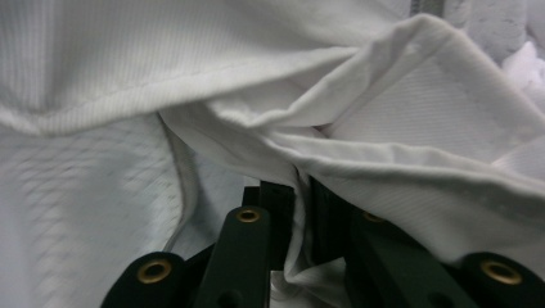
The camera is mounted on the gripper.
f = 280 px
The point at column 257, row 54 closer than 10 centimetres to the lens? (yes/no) Yes
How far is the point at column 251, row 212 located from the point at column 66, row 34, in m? Approx. 0.070 metres
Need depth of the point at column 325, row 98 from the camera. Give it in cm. Approx. 7.5 centimetres
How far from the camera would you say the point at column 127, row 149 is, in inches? Approx. 4.0 inches
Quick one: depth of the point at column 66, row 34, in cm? Approx. 7.5 centimetres
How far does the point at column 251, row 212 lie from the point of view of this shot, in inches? Approx. 2.7 inches
